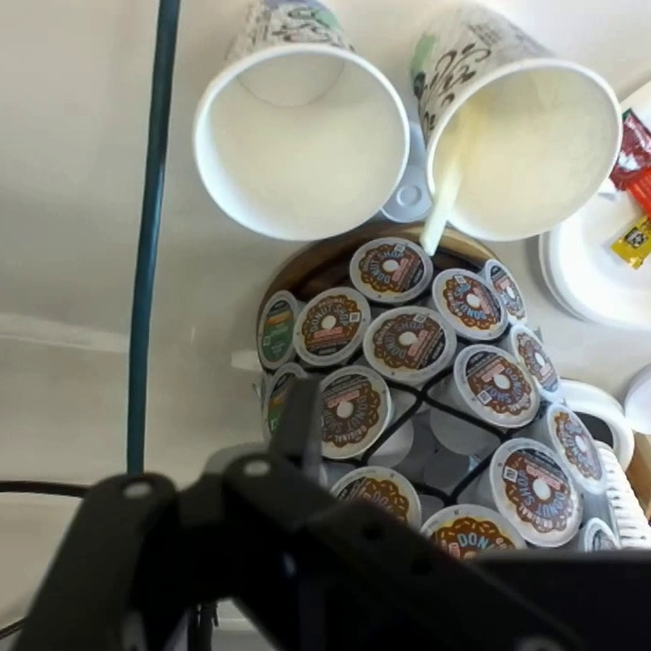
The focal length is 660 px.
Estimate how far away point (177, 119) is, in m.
0.36
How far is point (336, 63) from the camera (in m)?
0.32
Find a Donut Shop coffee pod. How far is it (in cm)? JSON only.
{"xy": [332, 324], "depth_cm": 36.0}
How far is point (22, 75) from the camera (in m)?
0.34
